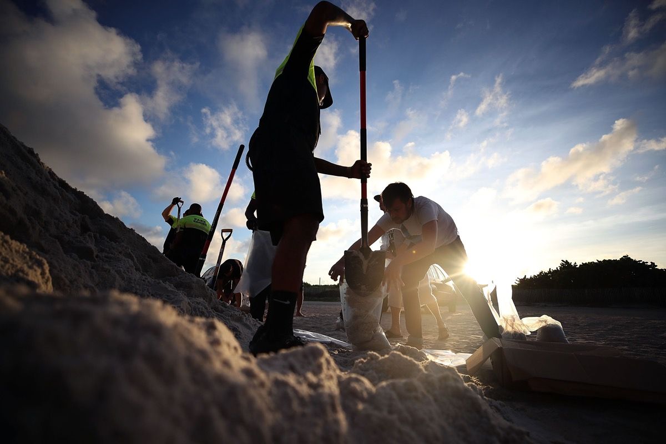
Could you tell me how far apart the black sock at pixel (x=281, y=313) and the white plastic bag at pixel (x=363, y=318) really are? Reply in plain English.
Just about 2.7 feet.
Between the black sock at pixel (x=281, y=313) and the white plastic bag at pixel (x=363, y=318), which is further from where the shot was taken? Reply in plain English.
Probably the white plastic bag.
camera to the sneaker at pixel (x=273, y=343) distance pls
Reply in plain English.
Somewhere near 5.3 feet.
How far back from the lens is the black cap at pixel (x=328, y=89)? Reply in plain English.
I'd estimate 8.0 feet.
